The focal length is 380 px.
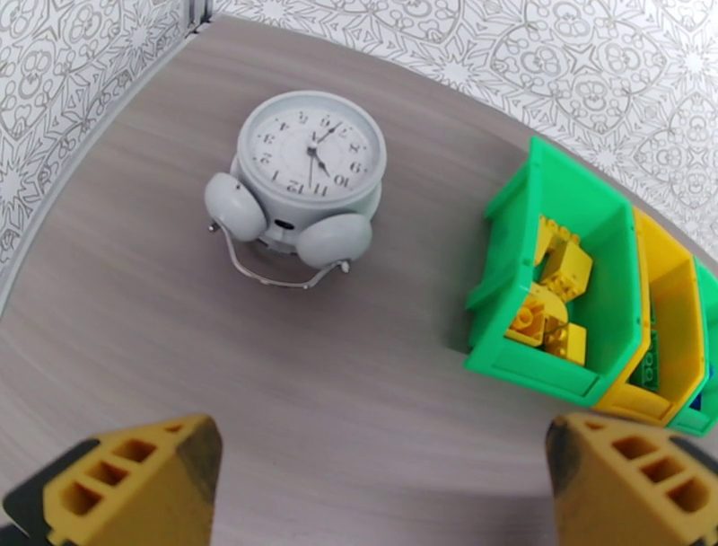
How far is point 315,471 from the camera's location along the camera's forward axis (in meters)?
0.201

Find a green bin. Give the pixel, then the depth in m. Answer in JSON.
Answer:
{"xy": [556, 360], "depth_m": 0.226}

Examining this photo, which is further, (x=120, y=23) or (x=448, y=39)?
(x=448, y=39)

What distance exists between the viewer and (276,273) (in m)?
0.248

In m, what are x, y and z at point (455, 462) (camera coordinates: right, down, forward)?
(0.054, 0.138, 0.225)

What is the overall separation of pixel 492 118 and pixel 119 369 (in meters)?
0.426

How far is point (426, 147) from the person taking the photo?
1.108ft

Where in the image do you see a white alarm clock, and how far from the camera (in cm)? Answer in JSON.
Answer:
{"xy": [305, 180], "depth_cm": 23.4}

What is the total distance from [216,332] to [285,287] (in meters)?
0.056

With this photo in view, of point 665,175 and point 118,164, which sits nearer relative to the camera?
point 118,164

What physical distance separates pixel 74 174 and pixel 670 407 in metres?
0.570

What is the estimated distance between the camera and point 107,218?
22.5 centimetres

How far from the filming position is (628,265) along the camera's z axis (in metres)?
0.249

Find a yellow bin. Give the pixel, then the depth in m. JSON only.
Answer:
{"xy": [669, 306], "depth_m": 0.300}

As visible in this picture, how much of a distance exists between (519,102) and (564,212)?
0.608ft

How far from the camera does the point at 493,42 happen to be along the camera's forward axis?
35.7 cm

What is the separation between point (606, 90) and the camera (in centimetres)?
35.4

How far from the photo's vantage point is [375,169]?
0.242 meters

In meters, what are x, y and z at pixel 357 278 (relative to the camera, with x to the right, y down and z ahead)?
(-0.013, 0.013, 0.263)
